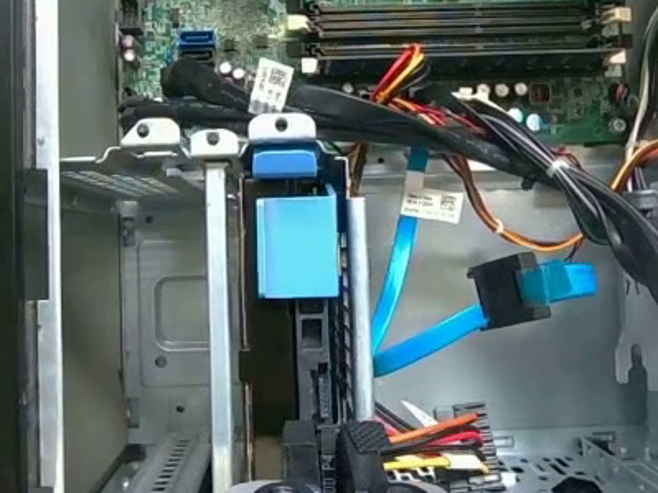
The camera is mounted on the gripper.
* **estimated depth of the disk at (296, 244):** 17.1 centimeters
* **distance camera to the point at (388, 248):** 32.8 centimeters
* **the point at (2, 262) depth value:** 15.0 centimeters
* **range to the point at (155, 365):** 32.0 centimeters
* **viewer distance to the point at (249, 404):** 17.7 centimeters
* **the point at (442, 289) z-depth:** 33.4 centimeters
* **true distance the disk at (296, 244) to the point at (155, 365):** 17.7 centimeters
